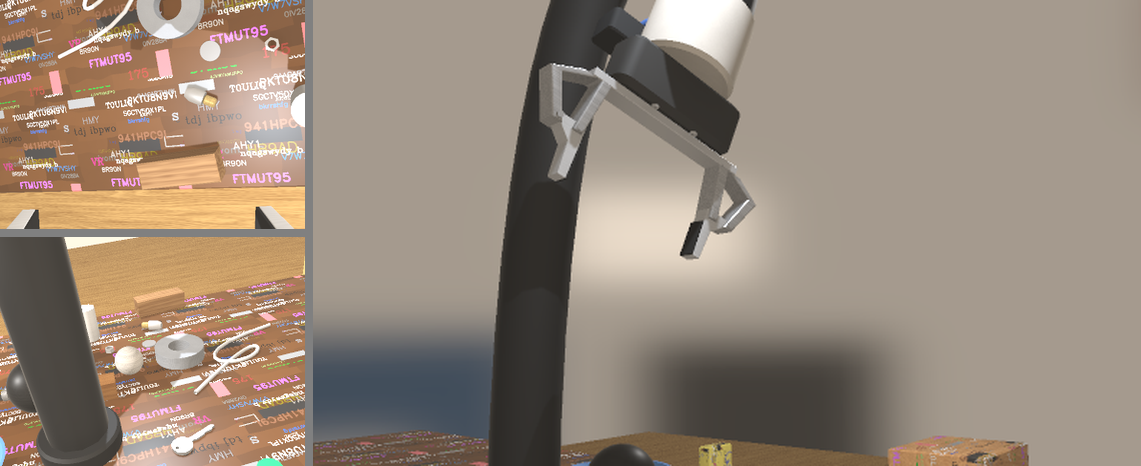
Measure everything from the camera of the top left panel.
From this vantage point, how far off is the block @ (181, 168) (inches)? 15.1 inches
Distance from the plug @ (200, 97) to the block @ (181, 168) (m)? 0.080 meters
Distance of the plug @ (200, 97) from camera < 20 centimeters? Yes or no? no
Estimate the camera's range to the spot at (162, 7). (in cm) 38.9 centimeters
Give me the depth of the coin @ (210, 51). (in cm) 37.8 centimeters
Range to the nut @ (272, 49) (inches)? 13.8 inches
